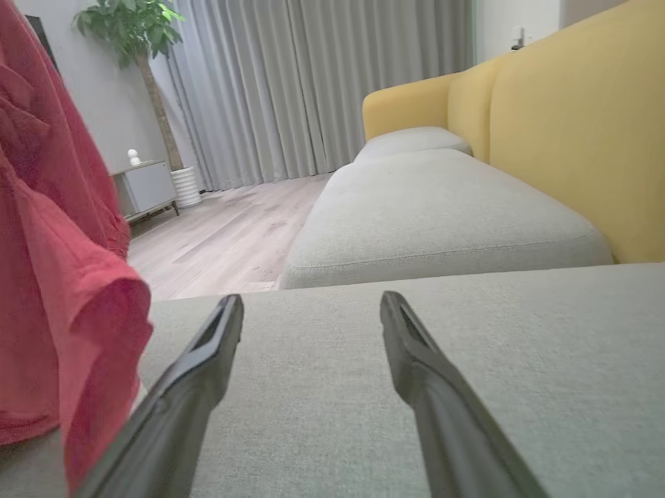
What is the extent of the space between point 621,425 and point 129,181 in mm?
2876

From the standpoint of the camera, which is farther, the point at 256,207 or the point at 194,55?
the point at 194,55

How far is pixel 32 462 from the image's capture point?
0.724 feet

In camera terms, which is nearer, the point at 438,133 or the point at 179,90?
the point at 438,133

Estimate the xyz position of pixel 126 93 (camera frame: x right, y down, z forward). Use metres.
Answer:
(-1.816, -1.374, 2.960)

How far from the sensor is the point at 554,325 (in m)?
0.287

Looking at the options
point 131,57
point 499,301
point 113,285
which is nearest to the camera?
point 113,285

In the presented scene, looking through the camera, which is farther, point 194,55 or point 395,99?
point 194,55

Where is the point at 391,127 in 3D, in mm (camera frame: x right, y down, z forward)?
(445, -921, 2717)

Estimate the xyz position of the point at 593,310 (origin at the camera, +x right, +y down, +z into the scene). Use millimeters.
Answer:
(224, 53, 301)

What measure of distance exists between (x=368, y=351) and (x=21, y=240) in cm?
24.3

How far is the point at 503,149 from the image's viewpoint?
1.243m

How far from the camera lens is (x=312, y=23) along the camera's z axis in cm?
325.4

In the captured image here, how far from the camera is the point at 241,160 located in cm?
379.3

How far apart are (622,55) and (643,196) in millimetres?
229

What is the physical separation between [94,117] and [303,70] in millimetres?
1893

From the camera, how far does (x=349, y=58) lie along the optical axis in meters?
3.306

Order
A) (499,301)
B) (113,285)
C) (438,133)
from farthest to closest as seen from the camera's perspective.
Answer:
1. (438,133)
2. (499,301)
3. (113,285)

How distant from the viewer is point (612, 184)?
1.929 feet

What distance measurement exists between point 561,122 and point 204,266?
1.477 metres

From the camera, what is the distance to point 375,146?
6.913ft

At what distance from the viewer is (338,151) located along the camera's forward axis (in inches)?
142.30

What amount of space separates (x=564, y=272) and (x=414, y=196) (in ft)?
1.356
